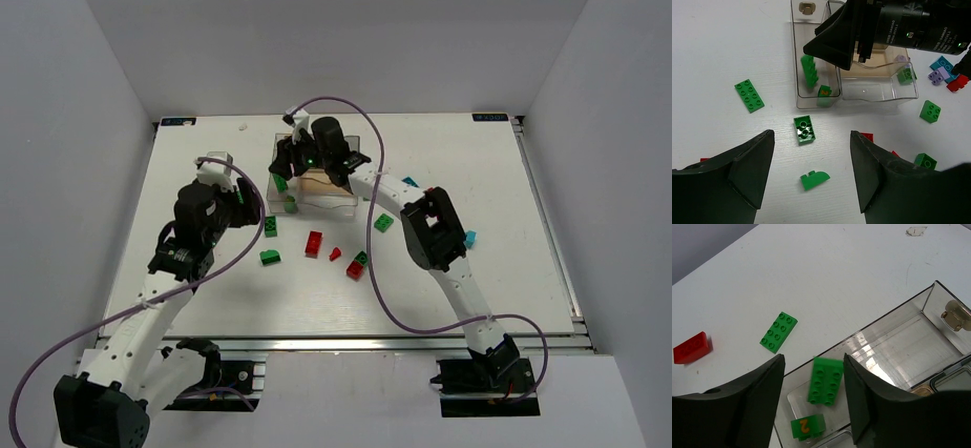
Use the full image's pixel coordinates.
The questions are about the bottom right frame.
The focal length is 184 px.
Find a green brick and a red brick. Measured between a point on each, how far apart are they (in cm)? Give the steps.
Green brick: at (826, 380), depth ≈ 20.7 cm
Red brick: at (690, 348), depth ≈ 31.0 cm
Gap in the image plane ≈ 23.2 cm
Depth gap = 31.0 - 20.7 = 10.3 cm
Straight-line distance = sqrt(gap in the image plane^2 + depth gap^2) = sqrt(23.2^2 + 10.3^2) = 25.4 cm
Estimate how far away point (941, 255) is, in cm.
27.1
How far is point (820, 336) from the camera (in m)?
0.277
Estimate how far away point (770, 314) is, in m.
0.317
